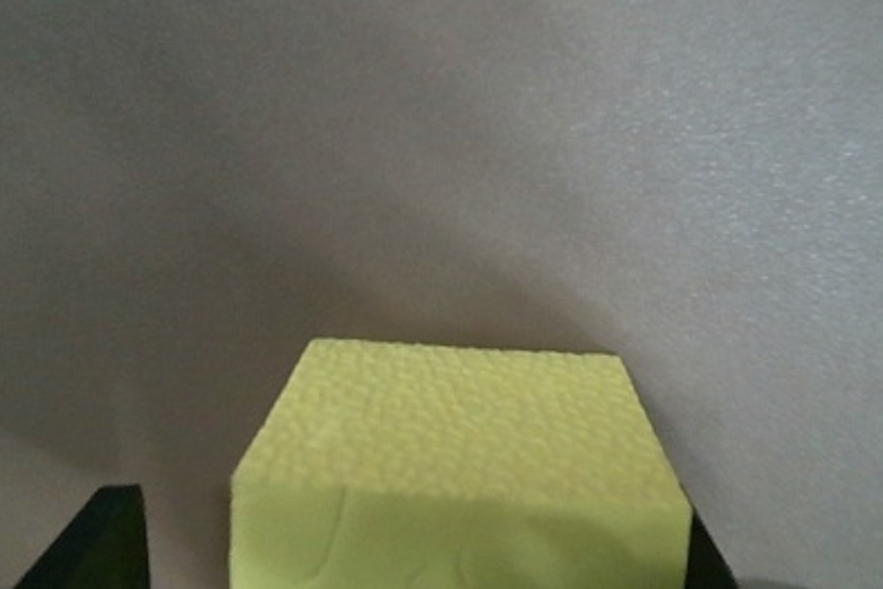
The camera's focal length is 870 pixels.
Operator: my fingertips and the yellow block @ (457, 527): how far apart?
[A] 3.9 cm [B] 5.7 cm
Robot: B
